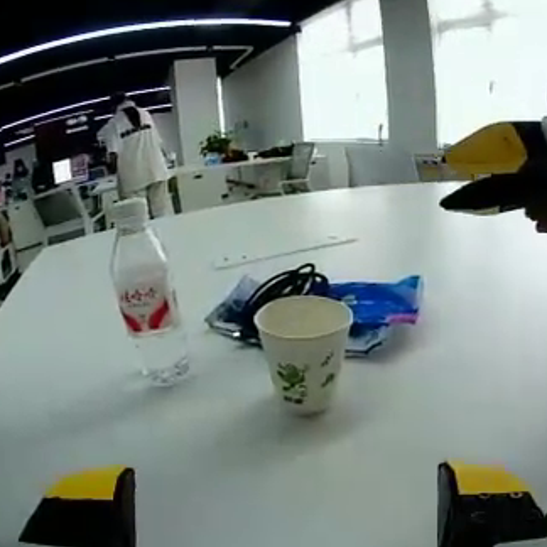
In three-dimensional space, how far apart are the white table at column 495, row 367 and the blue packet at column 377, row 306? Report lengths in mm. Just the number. 147
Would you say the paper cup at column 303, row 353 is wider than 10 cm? no
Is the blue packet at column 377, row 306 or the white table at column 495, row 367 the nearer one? white table
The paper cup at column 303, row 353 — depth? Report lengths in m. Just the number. 0.251
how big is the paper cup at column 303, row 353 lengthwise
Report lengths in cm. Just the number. 9.7
